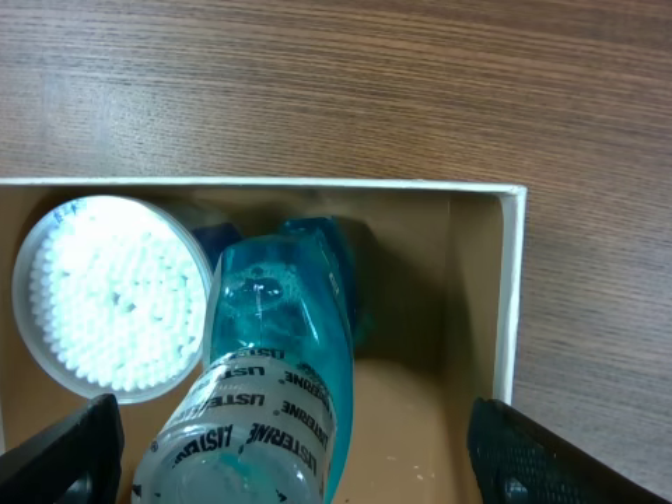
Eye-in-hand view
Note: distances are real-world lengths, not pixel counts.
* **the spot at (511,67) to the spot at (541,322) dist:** 13 cm
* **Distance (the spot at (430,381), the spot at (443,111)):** 14 cm
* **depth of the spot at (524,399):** 25 cm
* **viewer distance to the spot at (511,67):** 23 cm
